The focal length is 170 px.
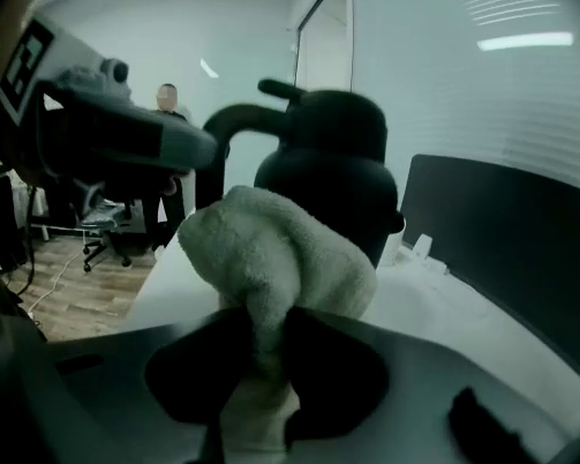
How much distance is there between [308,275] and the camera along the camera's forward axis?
102 mm

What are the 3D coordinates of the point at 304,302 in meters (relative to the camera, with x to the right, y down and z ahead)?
(0.010, 0.043, 0.103)

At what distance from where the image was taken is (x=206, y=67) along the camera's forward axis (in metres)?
1.031

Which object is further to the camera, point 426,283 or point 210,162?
point 426,283

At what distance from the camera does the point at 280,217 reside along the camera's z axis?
0.323 feet

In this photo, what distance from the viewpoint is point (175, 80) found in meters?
1.006

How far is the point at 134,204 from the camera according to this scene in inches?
50.76

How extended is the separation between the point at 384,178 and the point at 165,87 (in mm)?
1768

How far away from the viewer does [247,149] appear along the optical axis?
1.423 m

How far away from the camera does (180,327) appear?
57 millimetres

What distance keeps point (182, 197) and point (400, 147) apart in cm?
161.5

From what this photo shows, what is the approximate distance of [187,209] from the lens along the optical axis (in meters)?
1.465

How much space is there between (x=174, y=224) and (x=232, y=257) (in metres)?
1.675

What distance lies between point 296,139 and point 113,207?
1961 mm

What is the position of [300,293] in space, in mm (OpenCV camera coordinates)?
(7, 37, 102)

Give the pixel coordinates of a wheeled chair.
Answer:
(102,227)

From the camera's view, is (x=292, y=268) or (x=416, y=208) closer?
(x=292, y=268)

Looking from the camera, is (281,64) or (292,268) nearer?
(292,268)
